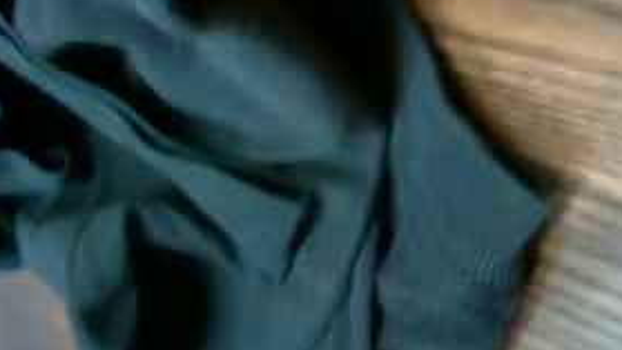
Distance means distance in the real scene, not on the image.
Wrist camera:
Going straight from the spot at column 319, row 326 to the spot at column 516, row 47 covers 3 in.
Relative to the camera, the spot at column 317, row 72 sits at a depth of 5 in.
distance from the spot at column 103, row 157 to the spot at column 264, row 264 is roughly 3 in
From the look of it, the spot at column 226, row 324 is 7 in from the camera.
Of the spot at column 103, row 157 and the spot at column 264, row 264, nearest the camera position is the spot at column 264, row 264.
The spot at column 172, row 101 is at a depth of 6 in.
